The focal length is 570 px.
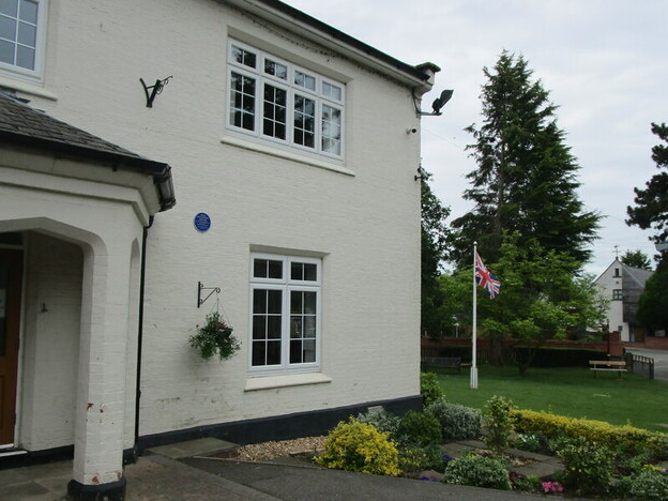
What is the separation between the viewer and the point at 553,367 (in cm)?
3240

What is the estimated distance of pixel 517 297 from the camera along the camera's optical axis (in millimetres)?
25946

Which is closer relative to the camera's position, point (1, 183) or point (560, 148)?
point (1, 183)

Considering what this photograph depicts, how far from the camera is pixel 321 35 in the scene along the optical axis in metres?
9.74

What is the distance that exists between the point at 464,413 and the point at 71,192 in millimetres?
7983

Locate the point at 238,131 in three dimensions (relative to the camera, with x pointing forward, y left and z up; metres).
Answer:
(8.81, 1.47, 1.83)

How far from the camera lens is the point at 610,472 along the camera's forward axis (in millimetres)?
7180

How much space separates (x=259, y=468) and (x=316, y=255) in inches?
158

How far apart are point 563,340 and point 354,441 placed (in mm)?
31864

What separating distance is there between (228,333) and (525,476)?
4.44m

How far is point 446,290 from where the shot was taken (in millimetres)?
27368

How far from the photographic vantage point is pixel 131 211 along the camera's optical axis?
18.3 ft

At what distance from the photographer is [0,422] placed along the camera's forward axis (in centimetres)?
628

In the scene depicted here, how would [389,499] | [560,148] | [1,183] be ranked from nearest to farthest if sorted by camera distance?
[1,183] → [389,499] → [560,148]

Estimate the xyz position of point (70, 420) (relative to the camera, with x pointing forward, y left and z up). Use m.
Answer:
(6.62, 3.08, -1.98)

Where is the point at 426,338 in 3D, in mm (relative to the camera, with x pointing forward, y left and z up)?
(36780, -5940, -5674)

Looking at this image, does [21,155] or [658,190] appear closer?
[21,155]

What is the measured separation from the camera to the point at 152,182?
224 inches

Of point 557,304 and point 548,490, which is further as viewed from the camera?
point 557,304

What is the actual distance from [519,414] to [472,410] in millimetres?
996

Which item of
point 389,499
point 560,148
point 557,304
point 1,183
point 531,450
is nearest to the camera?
point 1,183

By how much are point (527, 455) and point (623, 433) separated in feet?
5.64

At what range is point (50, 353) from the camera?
6.51m
